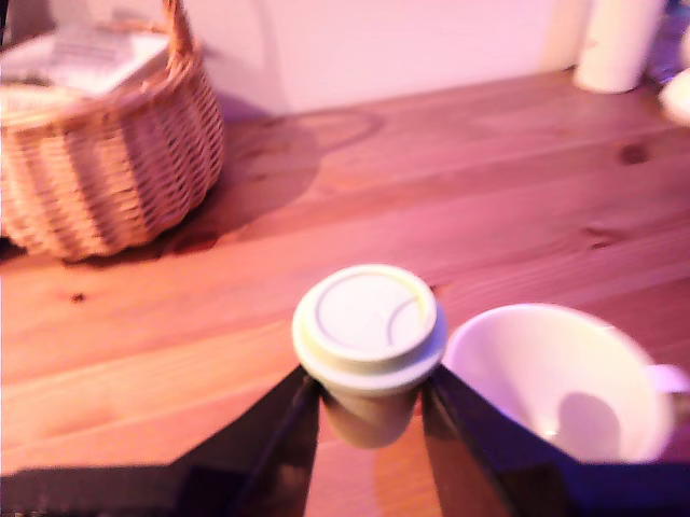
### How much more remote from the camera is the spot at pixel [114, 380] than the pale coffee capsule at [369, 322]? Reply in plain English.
Something like 19 cm.

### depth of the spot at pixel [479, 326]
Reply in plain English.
22 cm from the camera.

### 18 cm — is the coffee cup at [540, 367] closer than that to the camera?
Nope.

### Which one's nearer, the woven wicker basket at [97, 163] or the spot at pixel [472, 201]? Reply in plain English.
Looks like the woven wicker basket at [97, 163].

